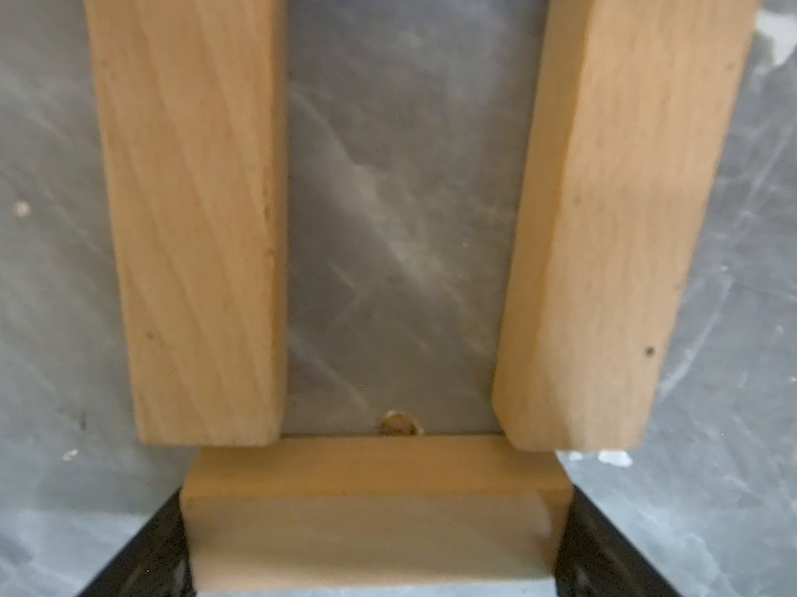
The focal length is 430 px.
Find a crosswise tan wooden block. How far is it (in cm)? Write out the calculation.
Location: (372, 510)
Opposite edges: (183, 514), (571, 501)
Size in pixels = √((571 - 183)² + (514 - 501)²) = 388 px
Actual size ≈ 7.3 cm
Depth = focal length × actual size / size in pixels = 430 × 7.3 / 388 = 8.1 cm
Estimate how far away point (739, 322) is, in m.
0.09
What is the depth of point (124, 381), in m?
0.09
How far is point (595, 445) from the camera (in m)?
0.08
